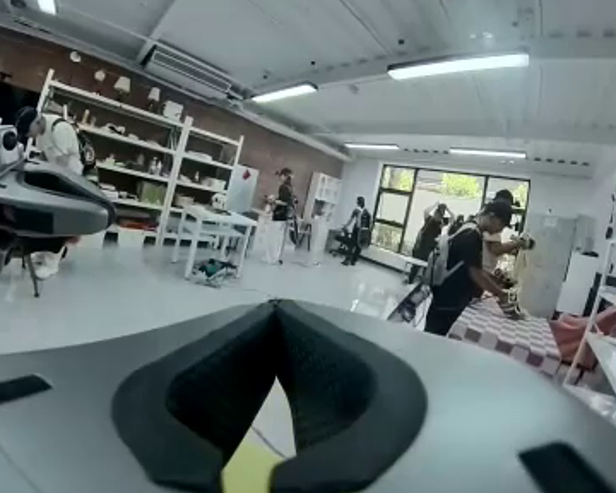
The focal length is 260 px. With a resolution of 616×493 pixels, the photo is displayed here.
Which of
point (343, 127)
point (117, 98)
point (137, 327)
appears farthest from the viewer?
point (343, 127)

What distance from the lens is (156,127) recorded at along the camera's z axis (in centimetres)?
344.3

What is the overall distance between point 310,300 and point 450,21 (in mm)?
3409

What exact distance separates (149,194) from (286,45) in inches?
111.53

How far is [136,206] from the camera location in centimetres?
355.2

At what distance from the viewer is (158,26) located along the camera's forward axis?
1.853 m

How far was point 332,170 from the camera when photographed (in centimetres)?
603.7

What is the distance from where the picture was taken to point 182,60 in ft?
9.092

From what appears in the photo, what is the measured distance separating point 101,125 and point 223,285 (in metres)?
2.967

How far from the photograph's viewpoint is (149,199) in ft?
11.033

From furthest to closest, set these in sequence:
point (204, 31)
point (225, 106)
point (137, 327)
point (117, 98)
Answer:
point (225, 106)
point (117, 98)
point (204, 31)
point (137, 327)

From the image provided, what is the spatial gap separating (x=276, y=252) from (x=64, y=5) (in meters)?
5.070

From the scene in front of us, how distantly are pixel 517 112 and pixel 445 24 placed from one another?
6.423 feet

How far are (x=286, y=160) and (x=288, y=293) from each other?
3.247 m

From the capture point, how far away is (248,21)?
1.981 m

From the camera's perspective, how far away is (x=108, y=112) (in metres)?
2.834

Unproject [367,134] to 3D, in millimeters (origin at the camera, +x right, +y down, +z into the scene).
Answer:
(1205, -2136, 4694)

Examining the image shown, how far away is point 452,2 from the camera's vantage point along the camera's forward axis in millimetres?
1291

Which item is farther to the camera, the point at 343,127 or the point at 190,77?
the point at 343,127

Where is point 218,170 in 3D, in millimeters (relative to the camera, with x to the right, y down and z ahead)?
(-1624, -1329, 4328)

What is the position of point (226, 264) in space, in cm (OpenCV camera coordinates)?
(-108.4, 26.9, 345.2)

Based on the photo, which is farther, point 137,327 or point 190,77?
point 190,77
